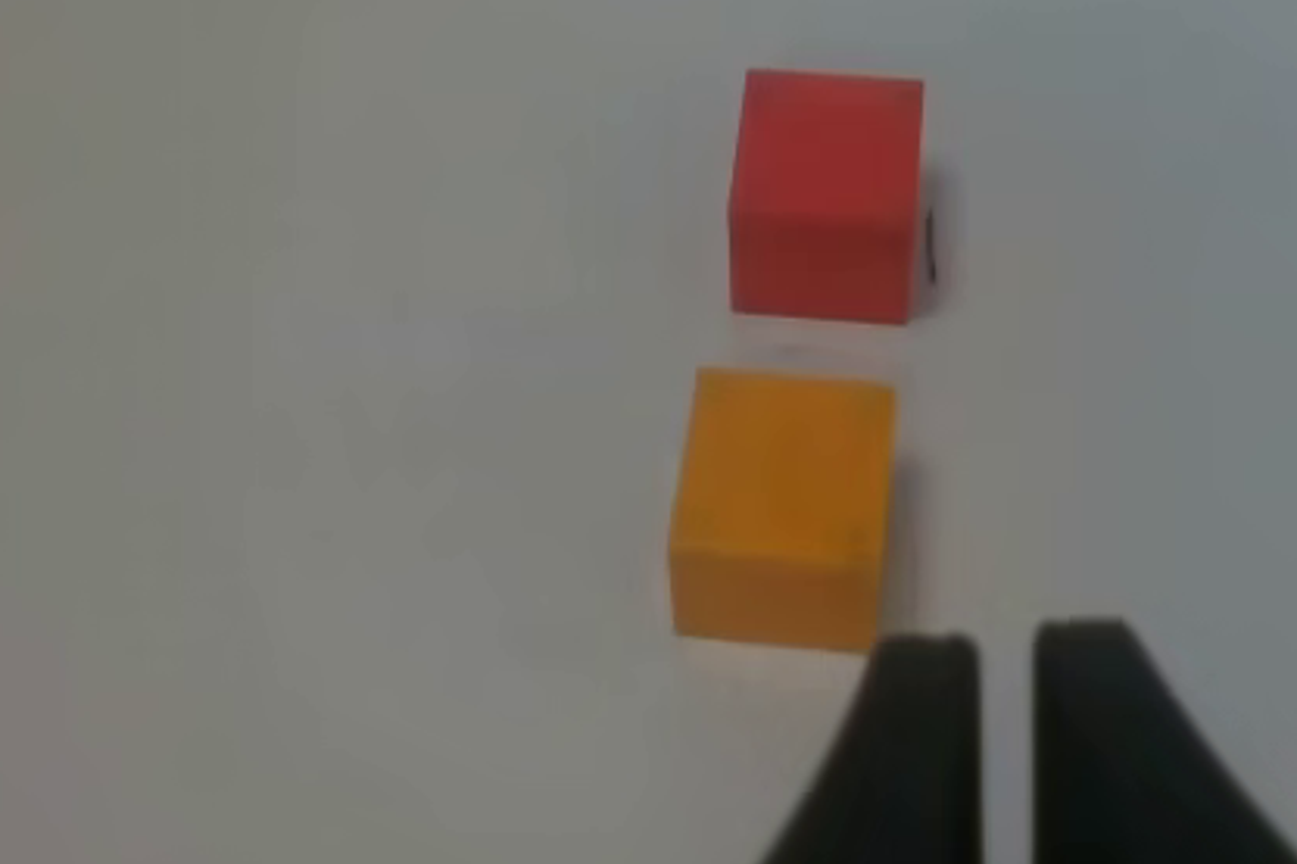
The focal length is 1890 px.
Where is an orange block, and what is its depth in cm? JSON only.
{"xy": [784, 491], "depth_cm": 36.2}
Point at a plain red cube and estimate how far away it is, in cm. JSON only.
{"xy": [827, 173], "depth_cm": 40.7}
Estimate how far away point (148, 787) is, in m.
0.36
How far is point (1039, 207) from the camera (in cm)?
46.1
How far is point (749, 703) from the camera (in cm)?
37.7
